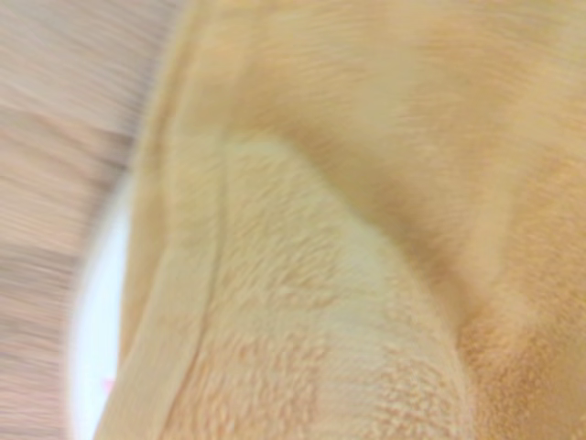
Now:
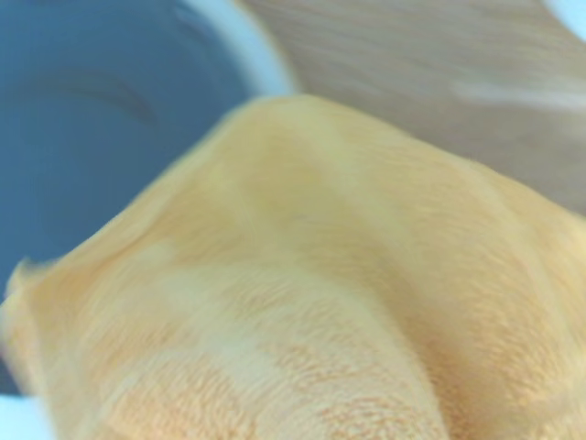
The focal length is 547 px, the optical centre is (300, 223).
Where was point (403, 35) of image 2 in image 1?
out of view
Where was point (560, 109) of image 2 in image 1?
out of view
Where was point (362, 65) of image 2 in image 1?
out of view
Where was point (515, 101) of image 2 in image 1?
out of view
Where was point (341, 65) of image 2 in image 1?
out of view
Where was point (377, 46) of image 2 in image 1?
out of view
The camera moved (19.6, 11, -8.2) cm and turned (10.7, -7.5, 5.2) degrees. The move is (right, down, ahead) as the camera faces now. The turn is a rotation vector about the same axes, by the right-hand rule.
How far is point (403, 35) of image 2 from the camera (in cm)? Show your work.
In image 1: out of view, so can't triangulate
Depth by eye ~ 26.4 cm
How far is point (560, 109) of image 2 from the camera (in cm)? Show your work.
In image 1: out of view, so can't triangulate
Depth by eye ~ 25.6 cm
